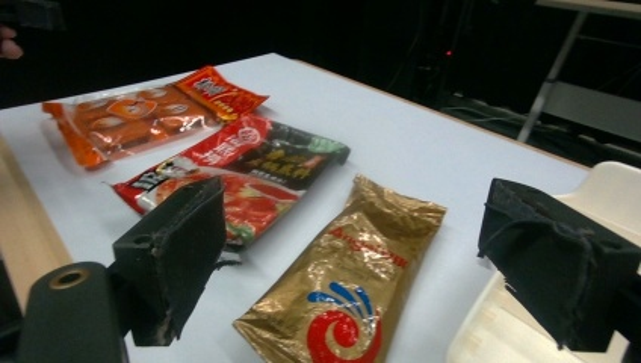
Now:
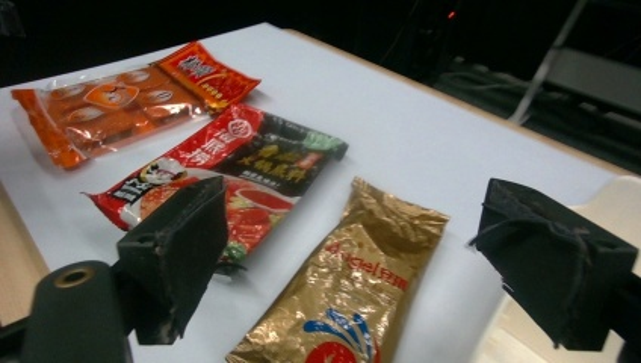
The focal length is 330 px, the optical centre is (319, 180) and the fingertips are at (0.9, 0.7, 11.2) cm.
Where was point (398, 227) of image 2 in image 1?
[398, 218]
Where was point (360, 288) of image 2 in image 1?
[362, 265]
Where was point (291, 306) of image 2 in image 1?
[295, 280]
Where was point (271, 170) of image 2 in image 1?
[278, 169]
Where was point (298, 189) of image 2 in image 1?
[303, 184]
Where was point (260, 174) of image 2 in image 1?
[268, 173]
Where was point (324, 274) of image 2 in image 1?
[327, 253]
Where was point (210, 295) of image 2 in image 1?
[217, 277]
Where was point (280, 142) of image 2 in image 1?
[286, 147]
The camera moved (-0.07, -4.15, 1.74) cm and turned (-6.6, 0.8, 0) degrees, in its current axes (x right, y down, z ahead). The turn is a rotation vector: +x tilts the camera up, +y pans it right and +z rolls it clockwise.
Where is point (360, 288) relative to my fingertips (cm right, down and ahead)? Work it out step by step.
In image 1: (362, 265)
Lens distortion: small
Without the rotation = (362, 265) rotated by (6.6, -0.8, 0) degrees = (356, 225)
Parallax in y = 225 − 288 = -63 px
Pixels from centre = 225 − 180 = 45 px
Depth = (focal length × move down − pixels from centre × move ahead) / parallax = (330 × (-4.15) − 45 × 1.74) / (-63) = (-1369.5 − 78.3) / (-63) = -1447.8 / (-63) = 23.0 cm
Right of the camera = (x − centre x) × depth / focal length = (360 − 319) × 23.0 / 330 = 2.9 cm
Down from the camera = (y − centre y) × depth / focal length = (288 − 180) × 23.0 / 330 = 7.5 cm
From the fingertips = (right, down, depth) − fingertips = (2.9, 7.5, 23.0) − (0.9, 0.7, 11.2) = (2.0, 6.8, 11.8) cm
Between the fingers? no
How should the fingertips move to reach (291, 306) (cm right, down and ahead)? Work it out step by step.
In image 1: (295, 280)
Lens distortion: small
Without the rotation = (295, 280) rotated by (6.6, -0.8, 0) degrees = (291, 240)
Parallax in y = 240 − 306 = -66 px
Pixels from centre = 240 − 180 = 60 px
Depth = (focal length × move down − pixels from centre × move ahead) / parallax = (330 × (-4.15) − 60 × 1.74) / (-66) = (-1369.5 − 104.4) / (-66) = -1473.9 / (-66) = 22.3 cm
Right of the camera = (x − centre x) × depth / focal length = (291 − 319) × 22.3 / 330 = -1.9 cm
Down from the camera = (y − centre y) × depth / focal length = (306 − 180) × 22.3 / 330 = 8.5 cm
From the fingertips = (right, down, depth) − fingertips = (-1.9, 8.5, 22.3) − (0.9, 0.7, 11.2) = (-2.8, 7.8, 11.1) cm
Between the fingers? no
